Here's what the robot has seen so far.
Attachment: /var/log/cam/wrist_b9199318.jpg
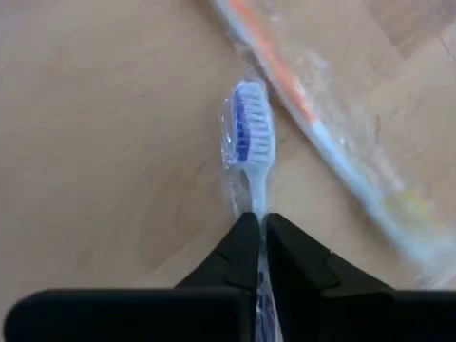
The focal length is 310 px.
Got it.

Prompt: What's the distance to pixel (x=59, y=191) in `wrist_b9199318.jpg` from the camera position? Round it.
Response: The depth is 3 inches.

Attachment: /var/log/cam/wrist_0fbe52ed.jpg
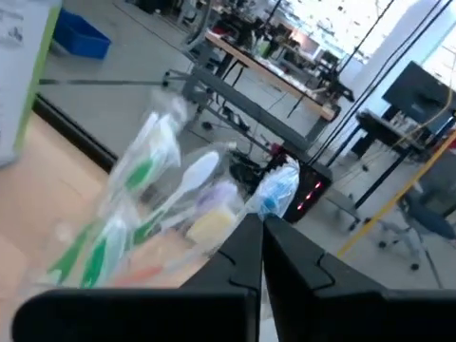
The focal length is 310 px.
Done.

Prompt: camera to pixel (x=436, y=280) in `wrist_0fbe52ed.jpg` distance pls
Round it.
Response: 118 inches, roughly.

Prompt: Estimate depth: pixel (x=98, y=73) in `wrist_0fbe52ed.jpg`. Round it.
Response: Roughly 108 inches.

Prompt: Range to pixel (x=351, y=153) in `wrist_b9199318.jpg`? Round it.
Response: The camera is 4 inches from pixel (x=351, y=153) in `wrist_b9199318.jpg`.

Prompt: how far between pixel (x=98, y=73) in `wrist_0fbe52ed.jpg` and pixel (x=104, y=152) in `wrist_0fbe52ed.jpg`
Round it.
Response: Around 105 inches.

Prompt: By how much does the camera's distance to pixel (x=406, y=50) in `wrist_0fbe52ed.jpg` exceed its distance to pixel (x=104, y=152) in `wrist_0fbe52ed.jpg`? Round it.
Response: By about 118 inches.

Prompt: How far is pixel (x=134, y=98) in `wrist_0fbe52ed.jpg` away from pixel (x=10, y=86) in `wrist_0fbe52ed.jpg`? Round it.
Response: They're about 103 inches apart.

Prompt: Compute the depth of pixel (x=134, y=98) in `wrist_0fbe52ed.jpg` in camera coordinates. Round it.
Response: Estimated at 108 inches.

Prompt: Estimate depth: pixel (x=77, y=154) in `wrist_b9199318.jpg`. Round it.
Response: Around 3 inches.

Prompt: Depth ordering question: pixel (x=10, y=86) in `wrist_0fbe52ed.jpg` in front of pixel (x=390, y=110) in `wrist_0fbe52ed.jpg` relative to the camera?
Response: yes

